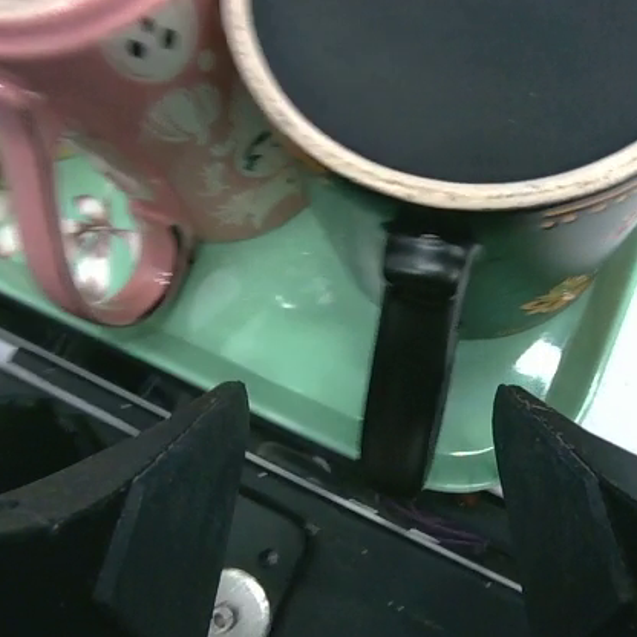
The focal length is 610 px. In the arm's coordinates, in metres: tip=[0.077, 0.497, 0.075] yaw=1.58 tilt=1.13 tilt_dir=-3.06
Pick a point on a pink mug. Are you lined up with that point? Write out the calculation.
Pink mug: at (98, 52)
Spot straight below the gripper: (370, 398)
Offset right in the image ~ -0.048 m
Offset up in the image ~ 0.064 m
Image right, in the arm's axes = (cos(yaw), sin(yaw)) = (cos(1.58), sin(1.58)) = (-0.009, 1.000)
Image up, in the arm's axes = (-sin(yaw), cos(yaw)) = (-1.000, -0.009)
Move = offset right * image right + offset up * image up = -0.048 * (-0.009, 1.000) + 0.064 * (-1.000, -0.009) = (-0.064, -0.049) m
New position = tip + move = (0.077, 0.497) + (-0.064, -0.049) = (0.013, 0.448) m
Length of the move = sqrt((-0.064)**2 + (-0.049)**2) = 0.081 m
Lined up (within 0.02 m)? 0.081 >= 0.02, so no
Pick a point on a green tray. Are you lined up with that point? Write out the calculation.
Green tray: at (268, 316)
Spot straight below the gripper: (370, 398)
Offset right in the image ~ -0.047 m
Offset up in the image ~ 0.037 m
Image right, in the arm's axes = (cos(yaw), sin(yaw)) = (cos(1.58), sin(1.58)) = (-0.009, 1.000)
Image up, in the arm's axes = (-sin(yaw), cos(yaw)) = (-1.000, -0.009)
Move = offset right * image right + offset up * image up = -0.047 * (-0.009, 1.000) + 0.037 * (-1.000, -0.009) = (-0.037, -0.047) m
New position = tip + move = (0.077, 0.497) + (-0.037, -0.047) = (0.040, 0.450) m
Length of the move = sqrt((-0.037)**2 + (-0.047)**2) = 0.060 m
Lined up (within 0.02 m)? 0.060 >= 0.02, so no
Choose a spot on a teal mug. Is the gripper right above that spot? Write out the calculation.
Teal mug: at (486, 117)
Spot straight below the gripper: (370, 398)
Offset right in the image ~ 0.029 m
Offset up in the image ~ 0.044 m
Image right, in the arm's axes = (cos(yaw), sin(yaw)) = (cos(1.58), sin(1.58)) = (-0.009, 1.000)
Image up, in the arm's axes = (-sin(yaw), cos(yaw)) = (-1.000, -0.009)
Move = offset right * image right + offset up * image up = 0.029 * (-0.009, 1.000) + 0.044 * (-1.000, -0.009) = (-0.044, 0.029) m
New position = tip + move = (0.077, 0.497) + (-0.044, 0.029) = (0.033, 0.526) m
Length of the move = sqrt((-0.044)**2 + 0.029**2) = 0.053 m
Lined up (within 0.02 m)? 0.053 >= 0.02, so no
